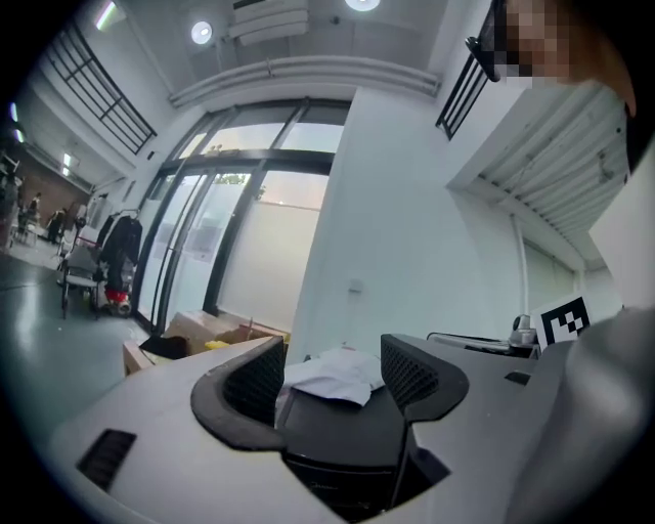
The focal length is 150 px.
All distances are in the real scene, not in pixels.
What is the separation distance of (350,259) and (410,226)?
1.924ft

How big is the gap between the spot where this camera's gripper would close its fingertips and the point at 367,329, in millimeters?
1034

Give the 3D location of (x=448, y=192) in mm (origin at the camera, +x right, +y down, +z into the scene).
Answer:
(1179, -669, 1291)

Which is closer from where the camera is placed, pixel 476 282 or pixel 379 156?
pixel 476 282

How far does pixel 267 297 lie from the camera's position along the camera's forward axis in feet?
4.52

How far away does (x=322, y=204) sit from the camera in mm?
1231

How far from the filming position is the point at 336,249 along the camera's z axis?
3.763ft

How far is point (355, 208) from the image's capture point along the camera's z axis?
48.49 inches

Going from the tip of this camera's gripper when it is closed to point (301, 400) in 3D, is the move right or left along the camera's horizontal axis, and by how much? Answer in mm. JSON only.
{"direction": "left", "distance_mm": 86}

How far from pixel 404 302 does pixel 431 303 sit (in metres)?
0.23

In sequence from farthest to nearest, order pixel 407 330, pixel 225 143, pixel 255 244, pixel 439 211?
pixel 225 143, pixel 255 244, pixel 439 211, pixel 407 330

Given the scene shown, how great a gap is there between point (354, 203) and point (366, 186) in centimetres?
21.6

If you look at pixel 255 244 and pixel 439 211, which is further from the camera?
pixel 255 244

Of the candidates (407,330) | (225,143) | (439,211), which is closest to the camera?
(407,330)

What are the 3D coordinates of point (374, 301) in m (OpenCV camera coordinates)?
(0.295, 0.303, 1.059)

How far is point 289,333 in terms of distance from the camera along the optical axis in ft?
4.24

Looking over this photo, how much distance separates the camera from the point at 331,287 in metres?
1.08

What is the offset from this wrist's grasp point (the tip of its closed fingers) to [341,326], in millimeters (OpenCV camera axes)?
(54, 419, 910)

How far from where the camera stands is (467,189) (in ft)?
4.22

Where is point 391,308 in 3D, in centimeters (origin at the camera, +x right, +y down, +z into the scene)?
(42.3, 35.8, 104.6)

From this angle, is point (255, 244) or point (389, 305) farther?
point (255, 244)

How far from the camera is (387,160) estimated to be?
137.6 centimetres

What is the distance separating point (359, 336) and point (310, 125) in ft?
9.84

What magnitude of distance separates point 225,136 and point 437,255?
371.8 centimetres

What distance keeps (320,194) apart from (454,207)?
4.600 feet

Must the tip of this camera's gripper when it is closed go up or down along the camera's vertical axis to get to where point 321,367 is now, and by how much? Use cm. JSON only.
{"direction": "down", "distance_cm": 26.5}

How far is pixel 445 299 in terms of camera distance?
1052 millimetres
